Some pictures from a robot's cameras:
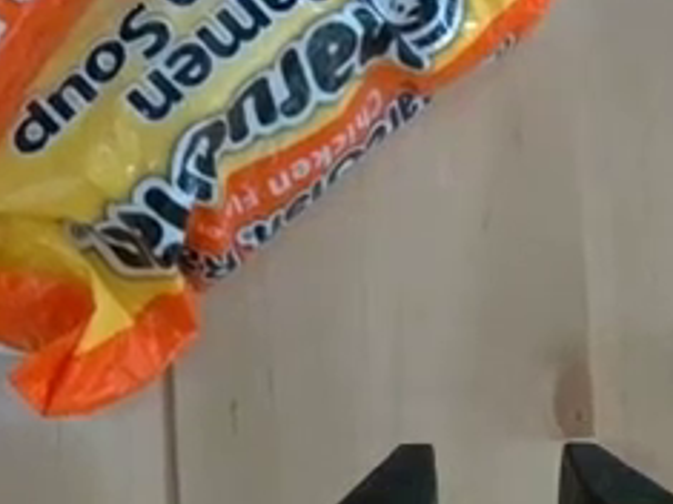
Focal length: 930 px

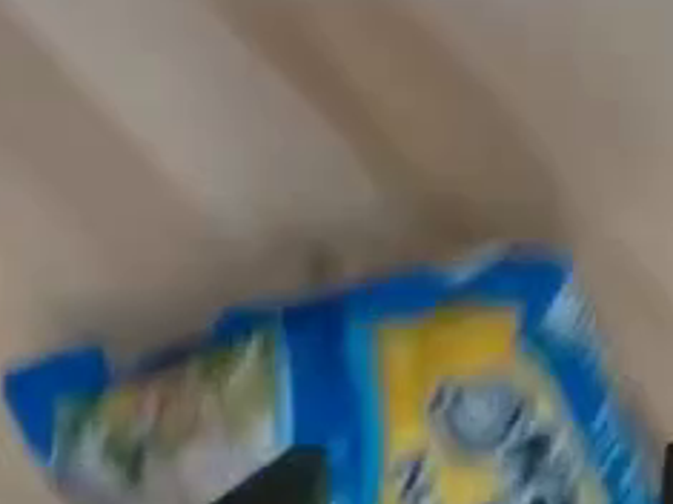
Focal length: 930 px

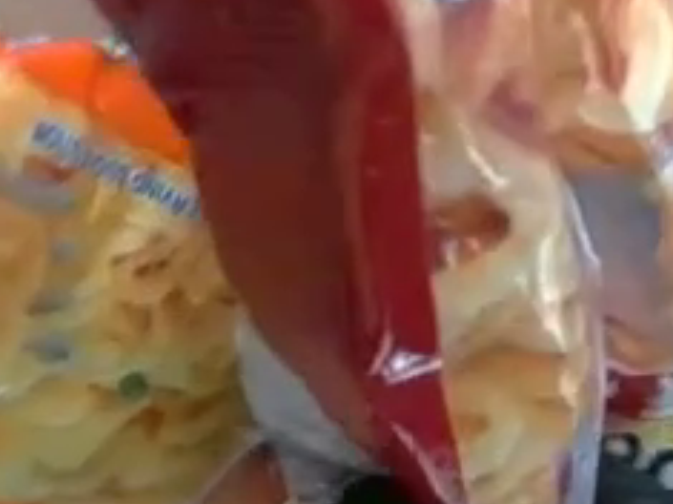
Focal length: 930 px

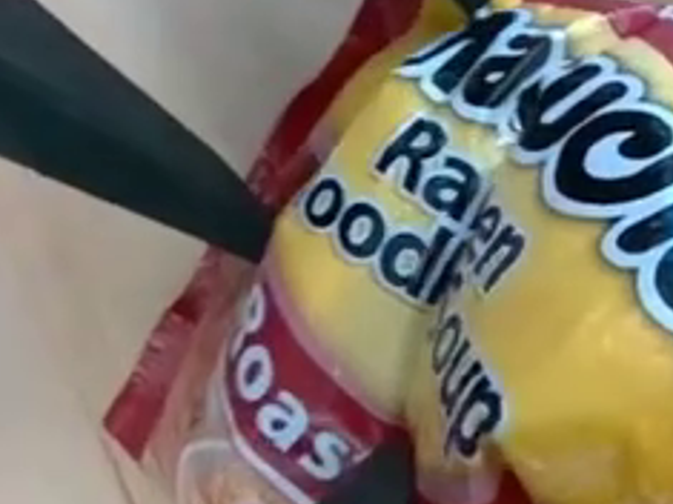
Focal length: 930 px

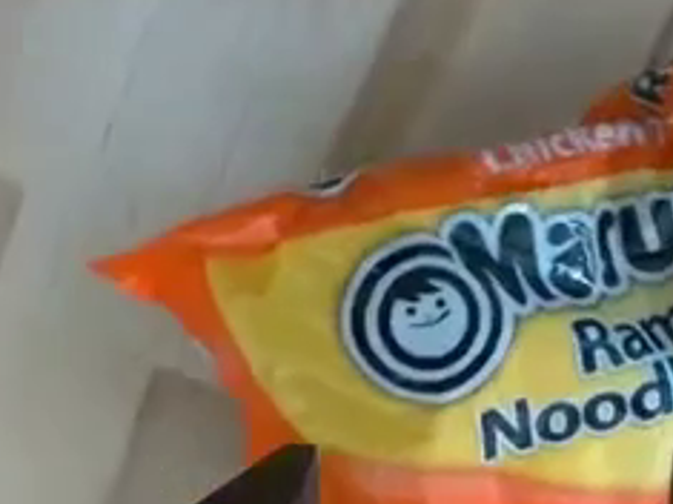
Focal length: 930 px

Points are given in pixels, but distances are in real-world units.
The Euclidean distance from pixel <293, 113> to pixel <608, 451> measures 3.0 inches.
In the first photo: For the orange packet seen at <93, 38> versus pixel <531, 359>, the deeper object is pixel <531, 359>.
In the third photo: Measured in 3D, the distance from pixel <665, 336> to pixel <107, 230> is 2.2 inches.
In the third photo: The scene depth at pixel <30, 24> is 4.1 inches.
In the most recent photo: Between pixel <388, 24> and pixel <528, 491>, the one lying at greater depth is pixel <388, 24>.
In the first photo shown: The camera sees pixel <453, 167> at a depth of 7.6 inches.
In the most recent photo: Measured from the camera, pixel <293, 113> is 6.4 inches away.
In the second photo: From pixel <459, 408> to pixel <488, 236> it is 1.4 inches.
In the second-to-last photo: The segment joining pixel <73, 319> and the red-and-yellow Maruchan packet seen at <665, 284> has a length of 5.7 inches.
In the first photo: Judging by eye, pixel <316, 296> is 7.2 inches from the camera.
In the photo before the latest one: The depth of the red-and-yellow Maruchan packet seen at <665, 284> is 3.1 inches.
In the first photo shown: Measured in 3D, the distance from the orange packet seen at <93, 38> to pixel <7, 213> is 1.1 inches.
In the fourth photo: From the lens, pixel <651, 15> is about 4.0 inches away.
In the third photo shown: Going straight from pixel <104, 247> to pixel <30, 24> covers 1.1 inches.
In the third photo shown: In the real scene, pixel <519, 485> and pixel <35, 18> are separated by 2.8 inches, point to point.
